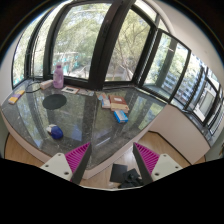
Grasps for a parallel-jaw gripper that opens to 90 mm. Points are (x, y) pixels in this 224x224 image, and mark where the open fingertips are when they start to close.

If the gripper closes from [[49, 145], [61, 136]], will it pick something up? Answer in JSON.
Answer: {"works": false, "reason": "finger_hits_object"}

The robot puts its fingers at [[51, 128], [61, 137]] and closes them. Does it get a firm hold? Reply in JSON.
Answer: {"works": false, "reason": "finger_hits_object"}

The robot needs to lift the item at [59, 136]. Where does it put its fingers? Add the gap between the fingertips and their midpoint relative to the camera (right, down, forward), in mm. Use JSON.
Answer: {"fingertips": [[50, 137], [59, 127]], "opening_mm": 88, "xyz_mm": [-306, 111, 388]}

